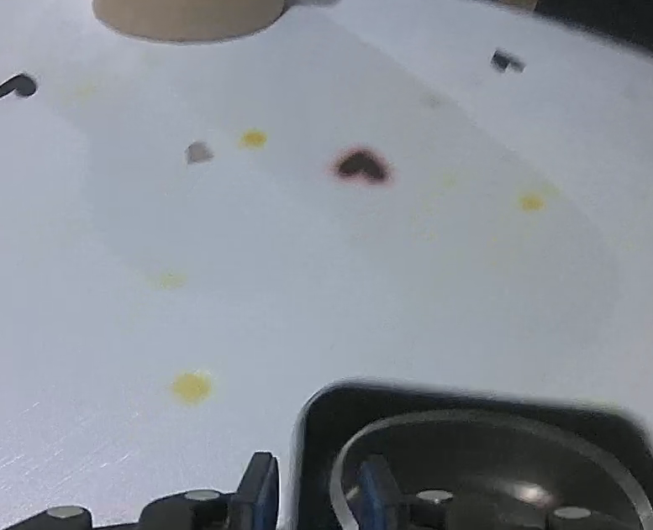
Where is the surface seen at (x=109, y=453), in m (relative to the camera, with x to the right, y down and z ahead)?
(-0.080, 0.068, 0.214)

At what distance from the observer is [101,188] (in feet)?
0.977

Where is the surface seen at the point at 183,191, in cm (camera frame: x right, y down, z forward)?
(-7.1, -3.7, 30.6)

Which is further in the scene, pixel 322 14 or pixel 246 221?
pixel 322 14

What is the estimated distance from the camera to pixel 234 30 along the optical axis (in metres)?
0.405

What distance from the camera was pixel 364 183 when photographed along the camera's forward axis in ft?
1.090

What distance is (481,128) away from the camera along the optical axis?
0.389m

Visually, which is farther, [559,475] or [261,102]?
[261,102]

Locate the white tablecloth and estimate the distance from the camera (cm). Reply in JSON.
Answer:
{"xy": [237, 230], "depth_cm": 29.5}

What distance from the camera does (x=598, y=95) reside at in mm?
460

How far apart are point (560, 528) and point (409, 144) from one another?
299 mm

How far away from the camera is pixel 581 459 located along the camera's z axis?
182 mm

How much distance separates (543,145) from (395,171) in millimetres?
119

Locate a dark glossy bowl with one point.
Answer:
[498, 465]

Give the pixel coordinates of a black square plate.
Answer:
(334,419)

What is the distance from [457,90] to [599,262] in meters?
0.158

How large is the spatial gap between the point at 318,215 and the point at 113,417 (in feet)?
0.466

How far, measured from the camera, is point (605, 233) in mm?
346

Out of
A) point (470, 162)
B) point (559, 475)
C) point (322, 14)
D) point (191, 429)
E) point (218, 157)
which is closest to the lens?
point (559, 475)

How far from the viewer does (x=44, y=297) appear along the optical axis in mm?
252
